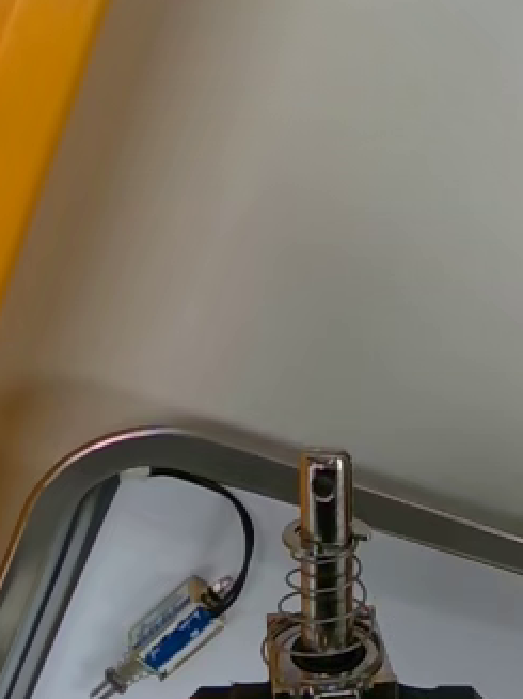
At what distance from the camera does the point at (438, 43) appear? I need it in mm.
249 mm
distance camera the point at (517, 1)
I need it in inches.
9.8 in
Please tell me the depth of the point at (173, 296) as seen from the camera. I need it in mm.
261 mm
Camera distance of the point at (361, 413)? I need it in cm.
28.0 cm
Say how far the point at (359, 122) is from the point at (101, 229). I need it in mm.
84 mm
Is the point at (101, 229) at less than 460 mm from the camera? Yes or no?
yes
